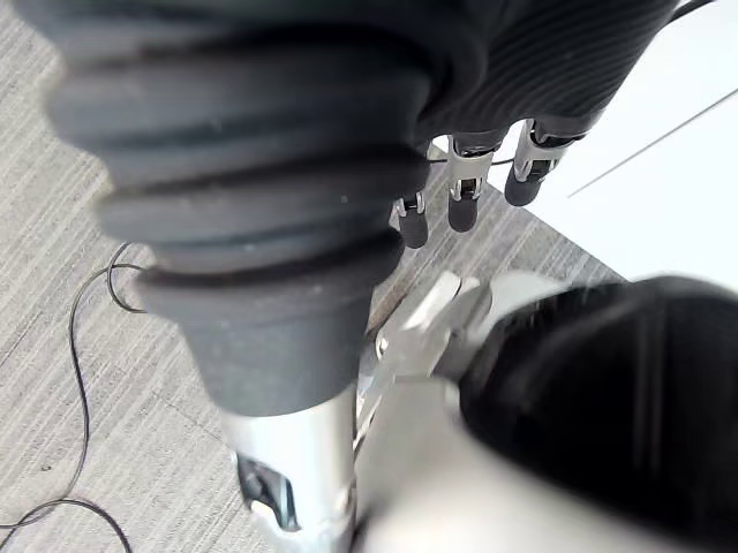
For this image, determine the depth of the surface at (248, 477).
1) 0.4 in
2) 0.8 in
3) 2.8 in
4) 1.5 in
3) 2.8 in
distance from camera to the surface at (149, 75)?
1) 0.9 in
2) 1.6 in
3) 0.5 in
2) 1.6 in
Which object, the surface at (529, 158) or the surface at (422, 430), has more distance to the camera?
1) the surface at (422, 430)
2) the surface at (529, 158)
2) the surface at (529, 158)
